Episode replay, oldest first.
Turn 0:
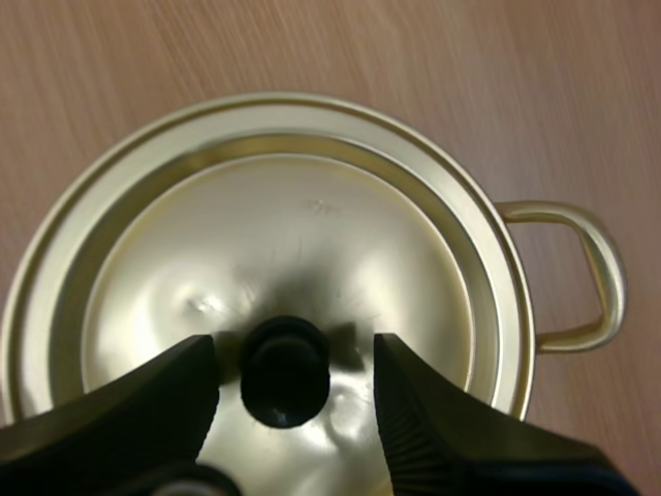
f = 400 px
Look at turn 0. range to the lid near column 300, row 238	137 mm
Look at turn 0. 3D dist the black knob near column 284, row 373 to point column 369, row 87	151 mm
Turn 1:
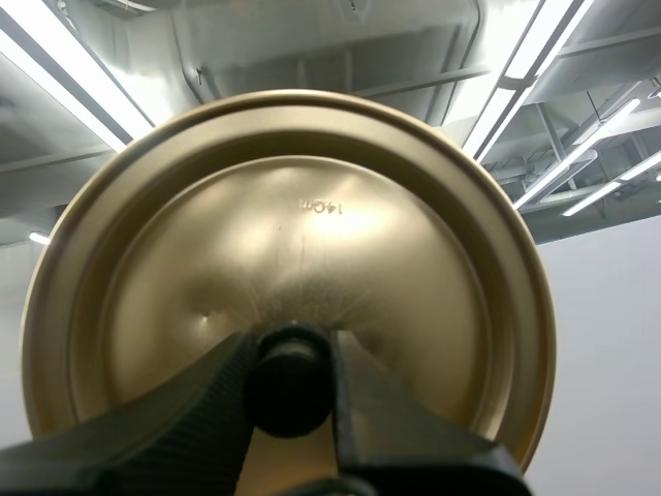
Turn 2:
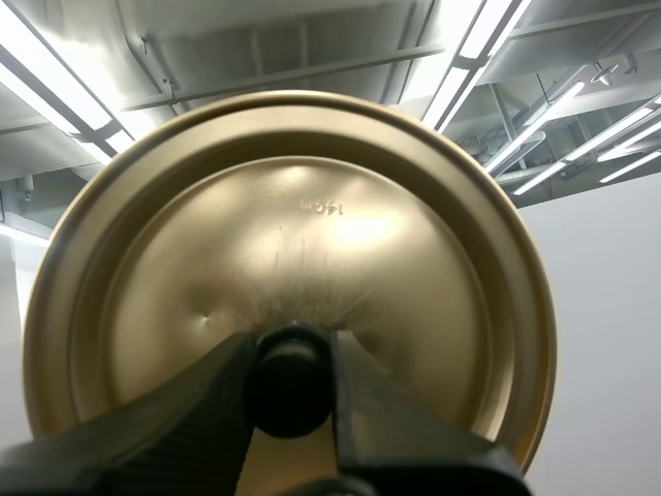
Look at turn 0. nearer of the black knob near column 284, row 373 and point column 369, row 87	The black knob near column 284, row 373
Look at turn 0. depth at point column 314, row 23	199 mm
